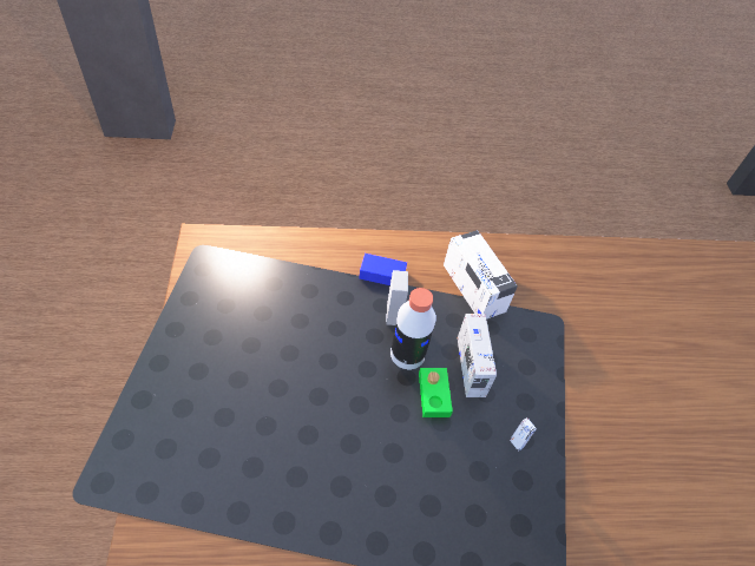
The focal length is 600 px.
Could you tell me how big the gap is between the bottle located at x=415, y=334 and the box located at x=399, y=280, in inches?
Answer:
0.9 inches
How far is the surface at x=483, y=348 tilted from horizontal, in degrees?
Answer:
0 degrees
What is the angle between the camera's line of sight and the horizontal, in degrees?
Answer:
53 degrees
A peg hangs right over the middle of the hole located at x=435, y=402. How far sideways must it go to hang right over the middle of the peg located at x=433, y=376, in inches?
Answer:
1.3 inches
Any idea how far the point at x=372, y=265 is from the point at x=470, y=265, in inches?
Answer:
6.1 inches
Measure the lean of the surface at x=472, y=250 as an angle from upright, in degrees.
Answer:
90 degrees
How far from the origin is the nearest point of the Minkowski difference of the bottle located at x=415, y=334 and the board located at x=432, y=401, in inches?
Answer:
0.4 inches
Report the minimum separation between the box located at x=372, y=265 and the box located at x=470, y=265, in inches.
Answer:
2.6 inches
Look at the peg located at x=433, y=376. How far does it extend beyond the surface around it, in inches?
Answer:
0.3 inches
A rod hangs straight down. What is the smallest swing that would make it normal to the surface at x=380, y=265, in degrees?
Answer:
0 degrees
